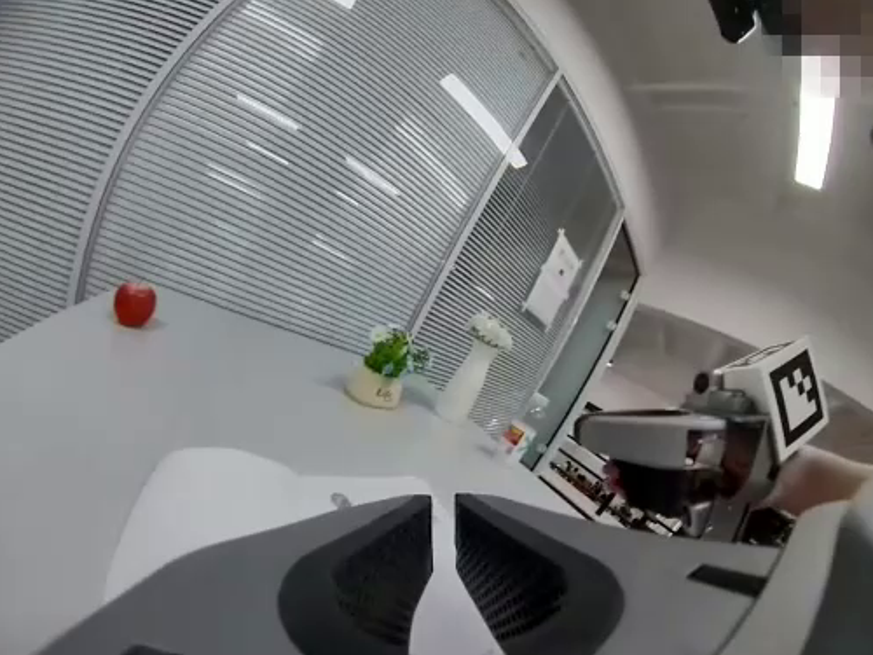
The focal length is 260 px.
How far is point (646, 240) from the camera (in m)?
1.94
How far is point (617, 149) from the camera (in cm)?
127.0
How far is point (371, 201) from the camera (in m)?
0.76
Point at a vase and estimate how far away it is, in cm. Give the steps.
Position in the image: (381, 392)
Edges: (347, 379), (398, 398)
Size in pixels = sqrt((398 - 347)**2 + (398 - 379)**2) = 54 px
Actual size ~ 12.1 cm
Distance = focal length * actual size / size in pixels = 260 * 12.1 / 54 = 58.3 cm
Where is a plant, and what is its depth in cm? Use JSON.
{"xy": [393, 355], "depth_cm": 54.6}
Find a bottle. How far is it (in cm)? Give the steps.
Position in the image: (521, 432)
Edges: (502, 459), (544, 396)
Size in pixels = sqrt((544 - 502)**2 + (459 - 396)**2) = 76 px
Actual size ~ 17.8 cm
Distance = focal length * actual size / size in pixels = 260 * 17.8 / 76 = 60.9 cm
